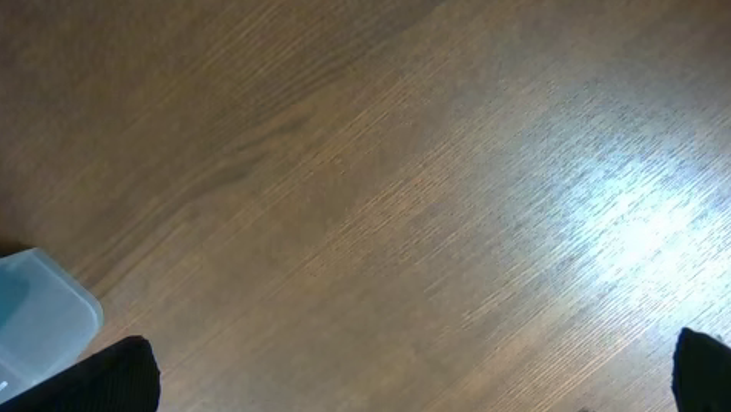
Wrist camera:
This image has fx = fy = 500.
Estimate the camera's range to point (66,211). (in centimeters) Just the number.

33.9

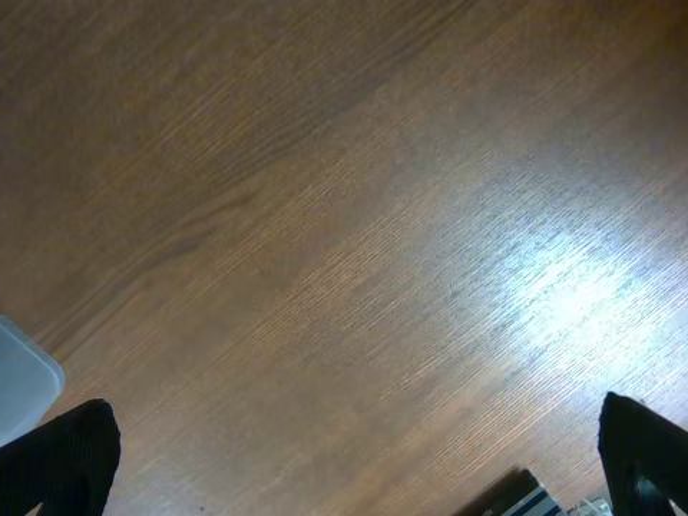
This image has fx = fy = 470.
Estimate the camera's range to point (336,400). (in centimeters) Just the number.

36.3

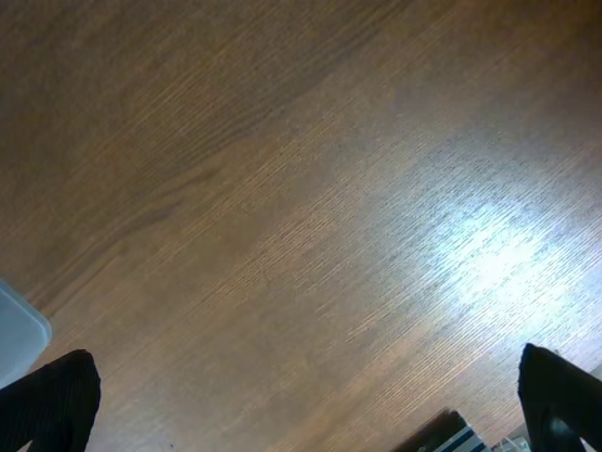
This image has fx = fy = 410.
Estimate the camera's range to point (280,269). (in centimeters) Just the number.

34.8

